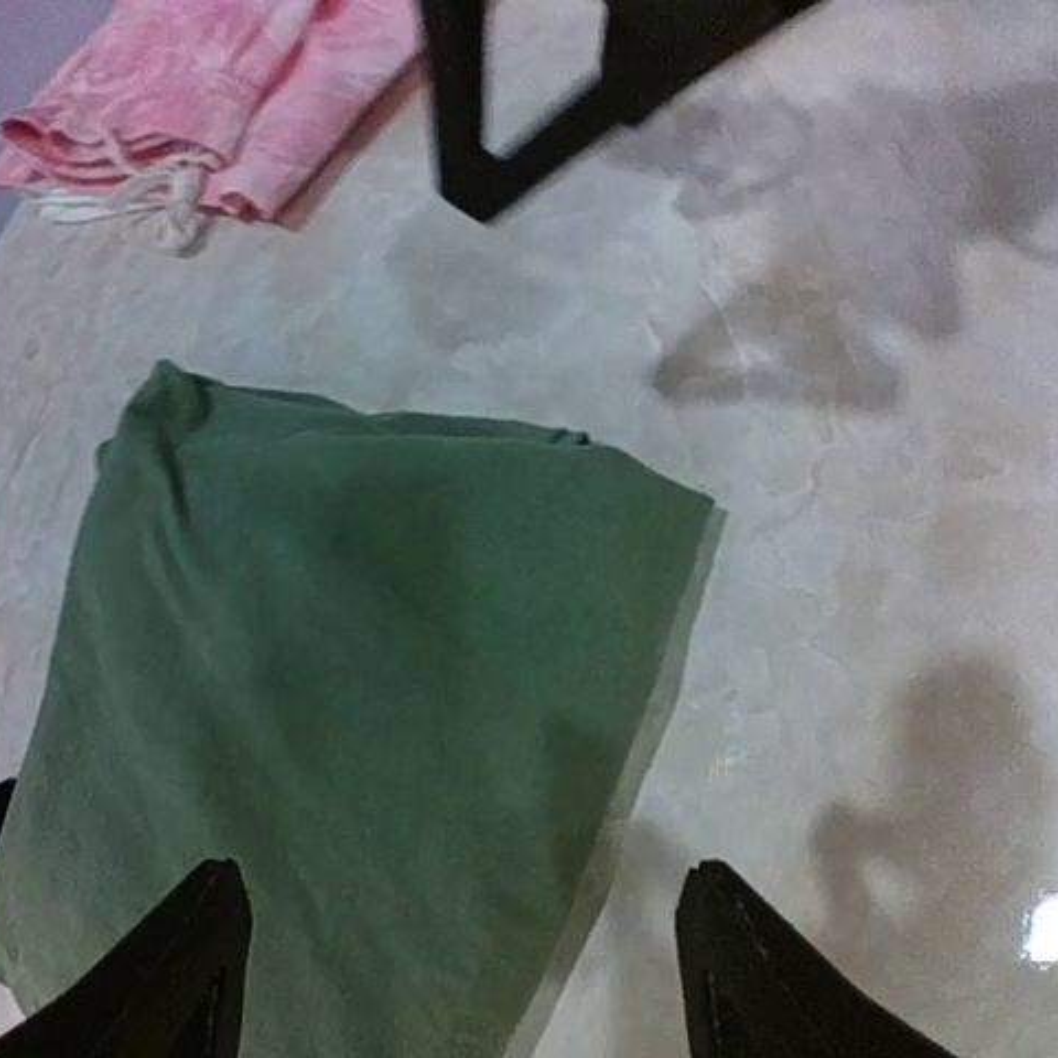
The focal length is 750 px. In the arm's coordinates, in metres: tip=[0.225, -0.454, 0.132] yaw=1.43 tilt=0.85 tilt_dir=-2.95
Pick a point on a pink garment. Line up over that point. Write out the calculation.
Pink garment: pixel (228, 93)
Spot straight below the gripper: (598, 846)
Gap right in the picture ≈ -0.152 m
Gap up in the picture ≈ 0.326 m
Picture right, in the arm's axes = (cos(yaw), sin(yaw)) = (cos(1.43), sin(1.43)) = (0.140, 0.990)
Picture up, in the arm's axes = (-sin(yaw), cos(yaw)) = (-0.990, 0.140)
Move = gap right * picture right + gap up * picture up = -0.152 * (0.140, 0.990) + 0.326 * (-0.990, 0.140) = (-0.344, -0.105) m
Target = tip + move = (0.225, -0.454) + (-0.344, -0.105) = (-0.119, -0.559) m
Length of the move = sqrt((-0.344)^2 + (-0.105)^2) = 0.360 m
Lined up to begin with (within 0.02 m)? 0.360 >= 0.02, so no
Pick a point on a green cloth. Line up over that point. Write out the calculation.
Green cloth: pixel (360, 649)
Spot straight below the gripper: (598, 846)
Gap right in the picture ≈ -0.067 m
Gap up in the picture ≈ 0.056 m
Picture right, in the arm's axes = (cos(yaw), sin(yaw)) = (cos(1.43), sin(1.43)) = (0.140, 0.990)
Picture up, in the arm's axes = (-sin(yaw), cos(yaw)) = (-0.990, 0.140)
Move = gap right * picture right + gap up * picture up = -0.067 * (0.140, 0.990) + 0.056 * (-0.990, 0.140) = (-0.065, -0.058) m
Target = tip + move = (0.225, -0.454) + (-0.065, -0.058) = (0.160, -0.512) m
Length of the move = sqrt((-0.065)^2 + (-0.058)^2) = 0.087 m
Lined up to begin with (within 0.02 m)? 0.087 >= 0.02, so no
